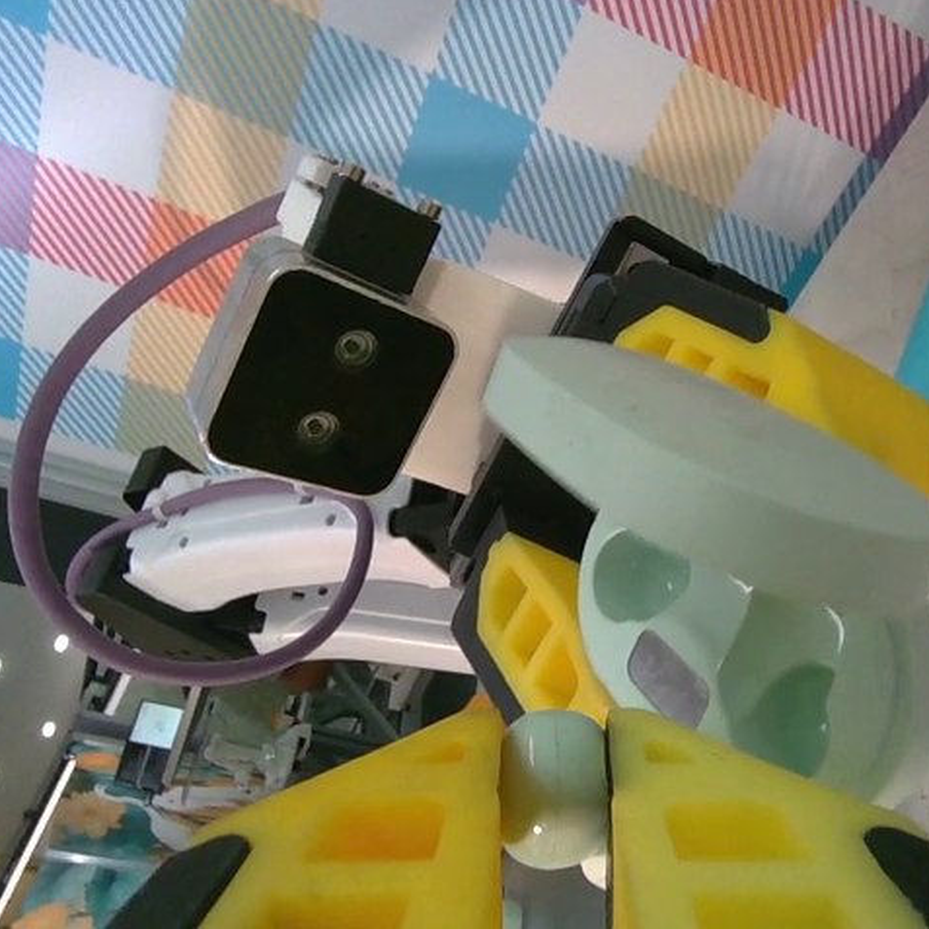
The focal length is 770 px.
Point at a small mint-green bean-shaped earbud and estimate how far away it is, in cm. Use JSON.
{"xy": [556, 778], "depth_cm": 8.2}
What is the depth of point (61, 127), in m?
0.582
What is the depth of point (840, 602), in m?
0.069
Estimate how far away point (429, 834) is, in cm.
6.9
